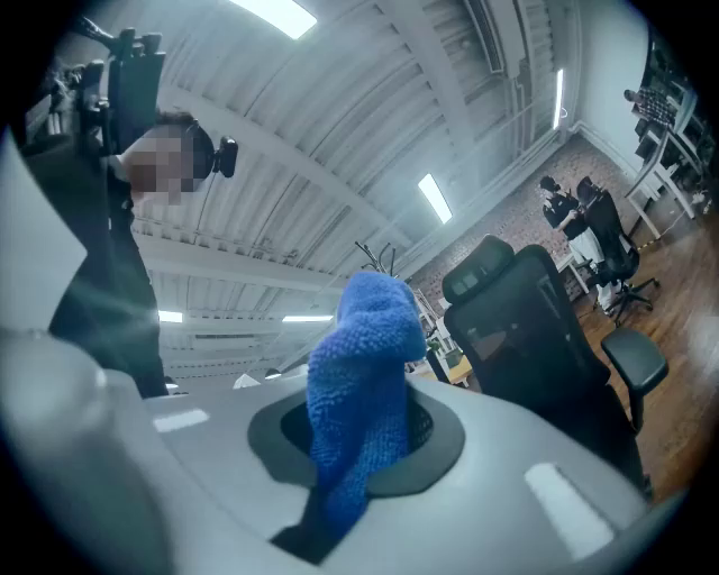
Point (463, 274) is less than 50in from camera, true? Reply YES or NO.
YES
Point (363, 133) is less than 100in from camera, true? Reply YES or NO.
YES
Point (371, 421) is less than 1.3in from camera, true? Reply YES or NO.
NO
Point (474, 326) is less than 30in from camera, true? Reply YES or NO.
YES
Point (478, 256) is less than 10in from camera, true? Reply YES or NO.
NO
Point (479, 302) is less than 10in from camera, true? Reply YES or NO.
NO
